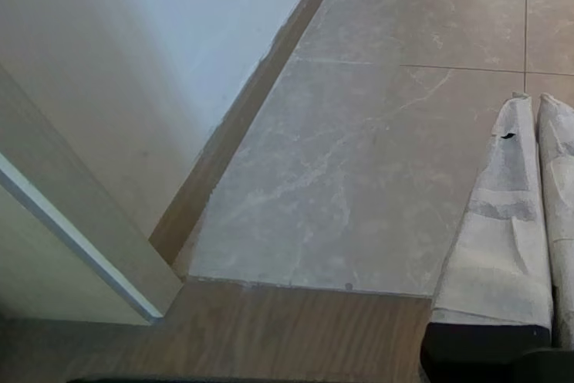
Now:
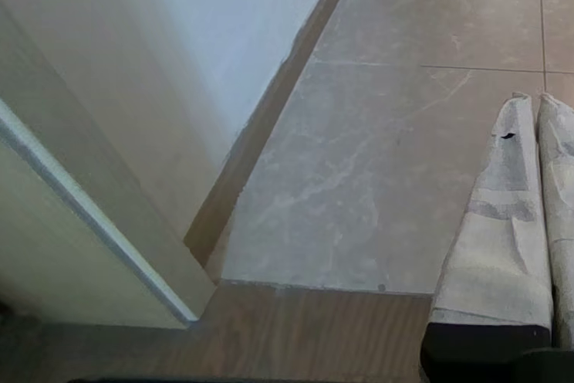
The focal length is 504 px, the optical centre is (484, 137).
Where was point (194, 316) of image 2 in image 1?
[159, 313]
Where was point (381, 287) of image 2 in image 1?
[348, 286]
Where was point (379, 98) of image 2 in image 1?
[358, 97]
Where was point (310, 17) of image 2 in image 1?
[292, 15]
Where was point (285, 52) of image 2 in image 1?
[265, 50]
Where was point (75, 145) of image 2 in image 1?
[27, 140]
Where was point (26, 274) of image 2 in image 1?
out of view
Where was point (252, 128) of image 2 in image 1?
[228, 125]
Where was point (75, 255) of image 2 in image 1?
[34, 251]
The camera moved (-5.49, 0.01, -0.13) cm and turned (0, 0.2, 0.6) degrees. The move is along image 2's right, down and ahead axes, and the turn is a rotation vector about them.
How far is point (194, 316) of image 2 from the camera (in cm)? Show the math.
In image 1: (159, 313)
Lens distortion: small
With the camera's turn undone = (159, 313) rotated by (0, -0.2, -0.6) degrees = (158, 317)
Parallax in x = 158 − 194 = -36 px
Pixels from centre = 158 − 484 = -326 px
Depth = (focal length × move right − pixels from centre × move ahead) ÷ parallax = (504 × (-5.49) − (-326) × (-0.13)) ÷ (-36) = (-2766.96 − 42.38) ÷ (-36) = -2809.34 ÷ (-36) = 78.0 cm
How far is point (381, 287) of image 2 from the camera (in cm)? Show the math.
In image 1: (348, 286)
Lens distortion: small
With the camera's turn undone = (348, 286) rotated by (0, -0.2, -0.6) degrees = (348, 288)
Parallax in x = 348 − 381 = -33 px
Pixels from centre = 348 − 484 = -136 px
Depth = (focal length × move right − pixels from centre × move ahead) ÷ parallax = (504 × (-5.49) − (-136) × (-0.13)) ÷ (-33) = (-2766.96 − 17.68) ÷ (-33) = -2784.64 ÷ (-33) = 84.4 cm
